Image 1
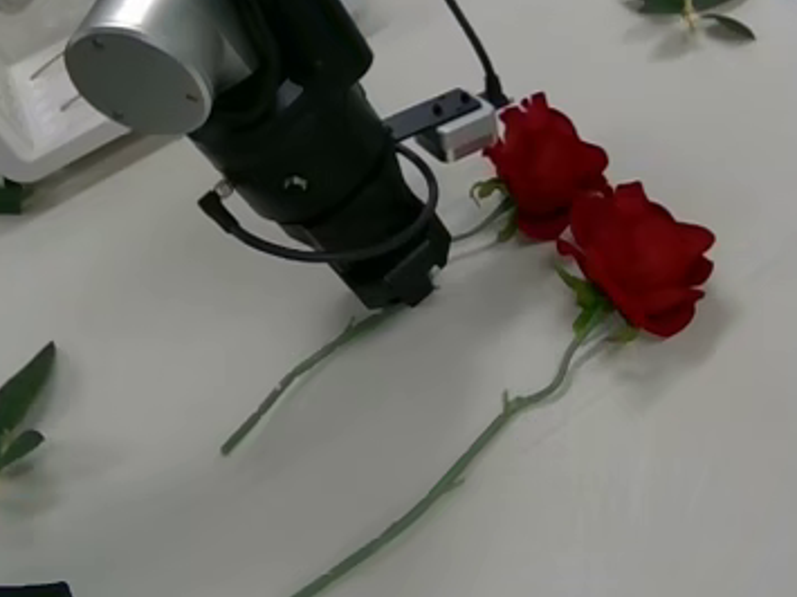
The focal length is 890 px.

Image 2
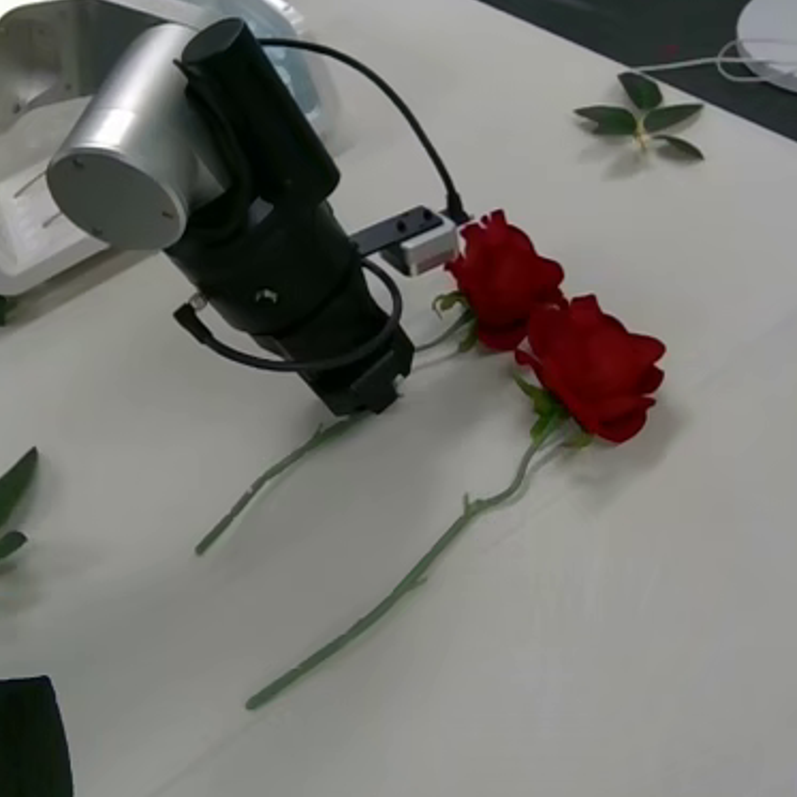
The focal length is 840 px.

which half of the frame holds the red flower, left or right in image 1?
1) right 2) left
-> 1
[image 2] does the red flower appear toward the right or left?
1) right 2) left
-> 1
